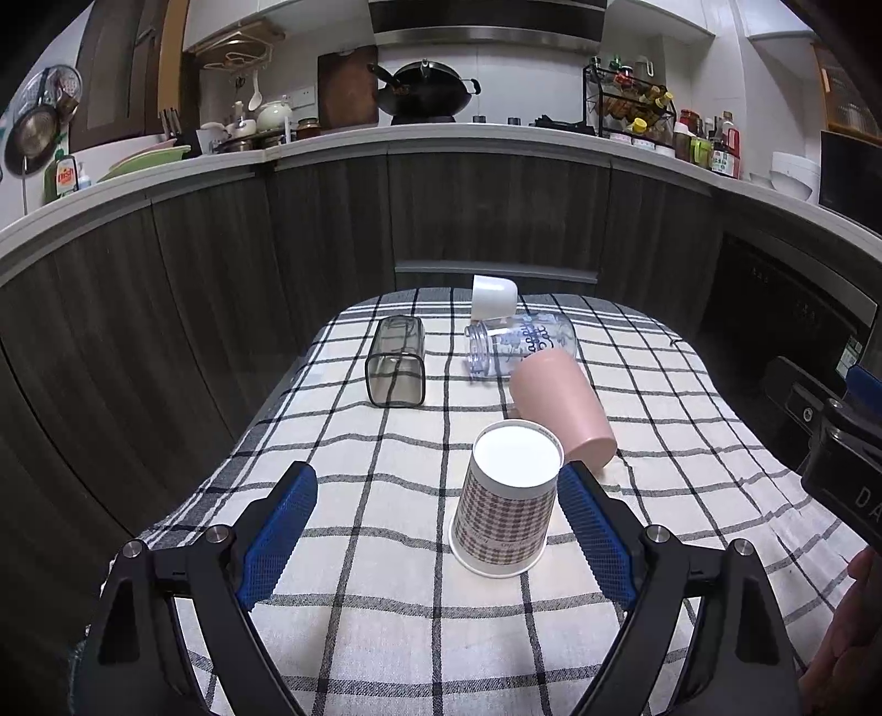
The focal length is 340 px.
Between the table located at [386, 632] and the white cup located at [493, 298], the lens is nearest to the table.
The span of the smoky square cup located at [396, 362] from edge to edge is 0.06 metres.
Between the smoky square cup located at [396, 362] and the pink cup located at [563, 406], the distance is 0.18 metres.
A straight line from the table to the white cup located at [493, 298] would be 0.42 metres long.
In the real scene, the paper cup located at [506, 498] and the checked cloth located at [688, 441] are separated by 0.27 metres, point to point.
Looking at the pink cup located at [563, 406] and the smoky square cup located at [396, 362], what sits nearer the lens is the pink cup.
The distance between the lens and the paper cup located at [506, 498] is 0.17 metres.
